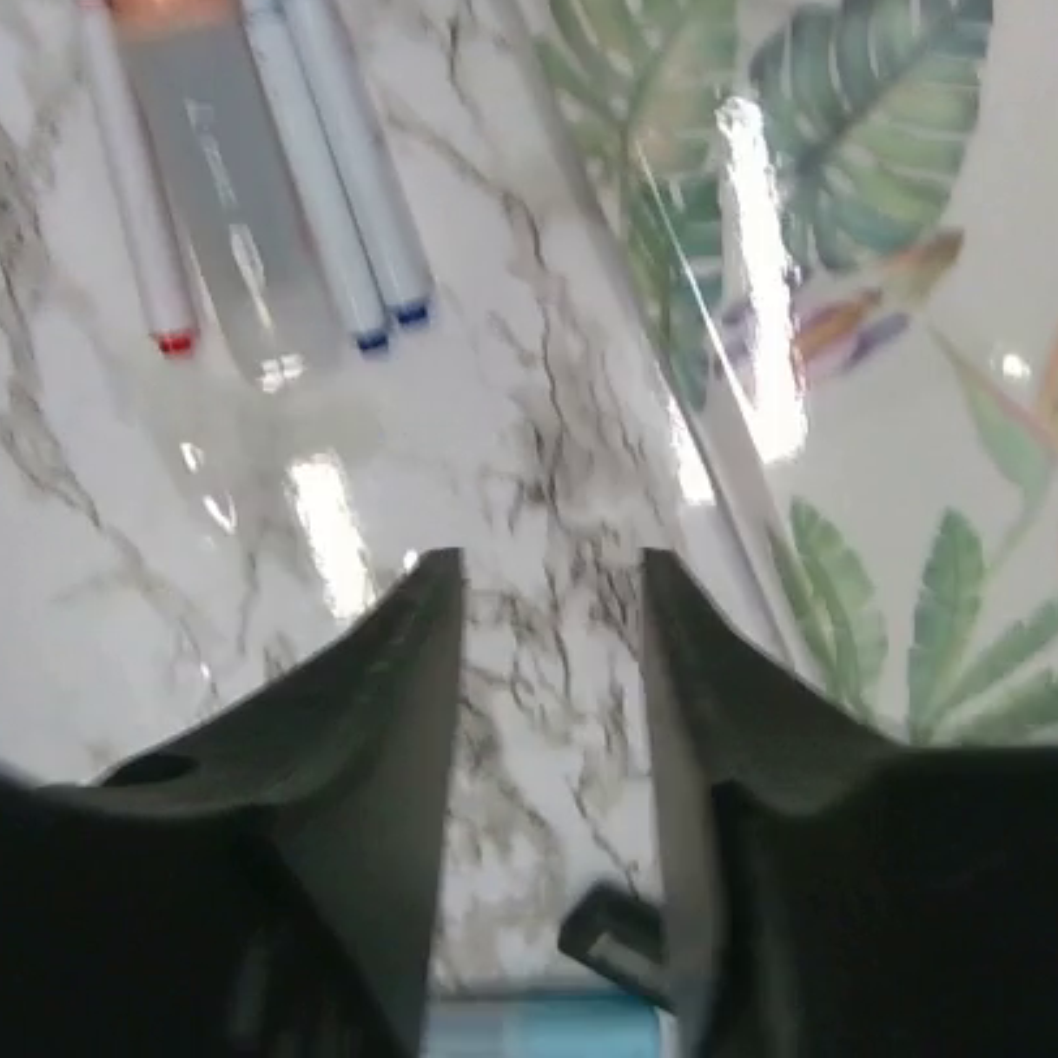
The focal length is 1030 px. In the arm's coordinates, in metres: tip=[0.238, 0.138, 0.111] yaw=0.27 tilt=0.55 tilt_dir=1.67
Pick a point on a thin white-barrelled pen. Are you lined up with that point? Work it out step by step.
Thin white-barrelled pen: pixel (311, 14)
Where the gripper would land: (521, 387)
Gap right in the image ≈ -0.041 m
Gap up in the image ≈ 0.082 m
Image right, in the arm's axes = (cos(yaw), sin(yaw)) = (cos(0.27), sin(0.27)) = (0.964, 0.267)
Image up, in the arm's axes = (-sin(yaw), cos(yaw)) = (-0.267, 0.964)
Move = gap right × image right + gap up × image up = -0.041 × (0.964, 0.267) + 0.082 × (-0.267, 0.964) = (-0.061, 0.068) m
Goal = tip + move = (0.238, 0.138) + (-0.061, 0.068) = (0.177, 0.206) m
Distance to move = √((-0.061)² + 0.068²) = 0.091 m
Lined up (within 0.02 m)? 0.091 ≥ 0.02, so no
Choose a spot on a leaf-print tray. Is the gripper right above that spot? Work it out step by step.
Leaf-print tray: pixel (988, 126)
Where the gripper would land: (521, 387)
Gap right in the image ≈ 0.103 m
Gap up in the image ≈ 0.059 m
Image right, in the arm's axes = (cos(yaw), sin(yaw)) = (cos(0.27), sin(0.27)) = (0.964, 0.267)
Image up, in the arm's axes = (-sin(yaw), cos(yaw)) = (-0.267, 0.964)
Move = gap right × image right + gap up × image up = 0.103 × (0.964, 0.267) + 0.059 × (-0.267, 0.964) = (0.084, 0.084) m
Goal = tip + move = (0.238, 0.138) + (0.084, 0.084) = (0.322, 0.222) m
Distance to move = √(0.084² + 0.084²) = 0.119 m
Lined up (within 0.02 m)? 0.119 ≥ 0.02, so no
